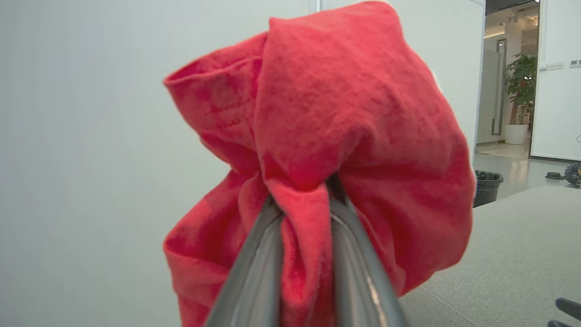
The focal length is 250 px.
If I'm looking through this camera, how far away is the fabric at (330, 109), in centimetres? 7.4 centimetres
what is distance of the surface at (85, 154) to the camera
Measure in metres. 0.555 metres
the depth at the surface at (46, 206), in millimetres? 538 millimetres
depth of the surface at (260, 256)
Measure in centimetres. 6.6 centimetres
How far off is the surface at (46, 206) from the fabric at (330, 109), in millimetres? 730 millimetres
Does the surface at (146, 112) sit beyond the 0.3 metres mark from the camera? yes
